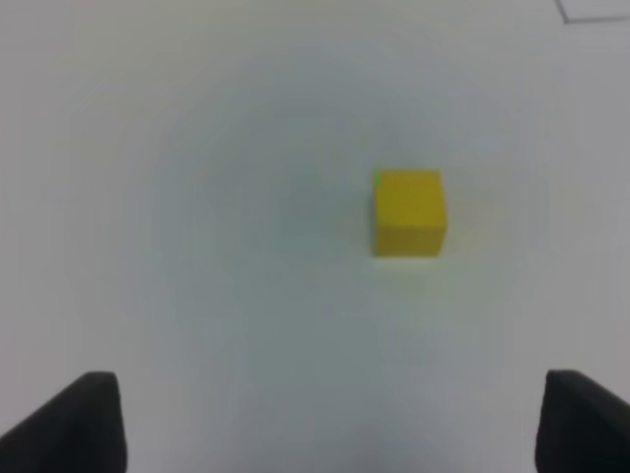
(1) Which one is more distant from the lens: the yellow cube at (x=408, y=213) or the spot at (x=623, y=92)?
Solution: My answer is the spot at (x=623, y=92).
(2) Could you estimate how far the spot at (x=508, y=305) is from the camera? Round it.
Solution: 15 inches or so.
(3) For this photo, is the spot at (x=411, y=245) or the spot at (x=245, y=79) closer to the camera?
Solution: Should be the spot at (x=411, y=245).
(4) Find the distance between the spot at (x=411, y=245) and the yellow cube at (x=408, y=213). Round it.
Solution: They're about 1 inch apart.
(5) Straight-line distance, the spot at (x=173, y=113) to the spot at (x=623, y=92)? Round it.
Solution: Straight line: 13 inches.
(6) At what distance from the camera does the spot at (x=216, y=45) appear? Round it.
Solution: Around 19 inches.
